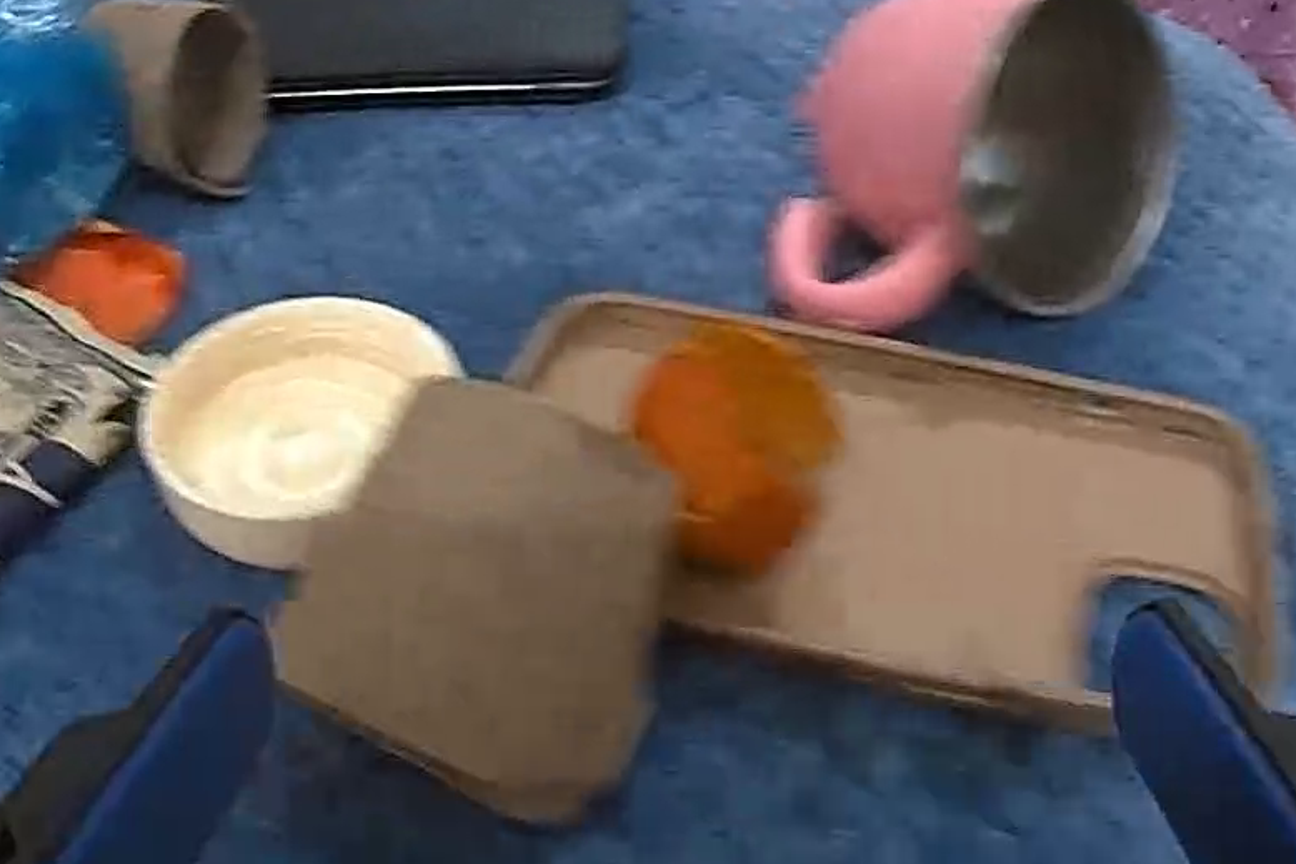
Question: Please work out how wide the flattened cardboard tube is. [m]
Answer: 0.052 m

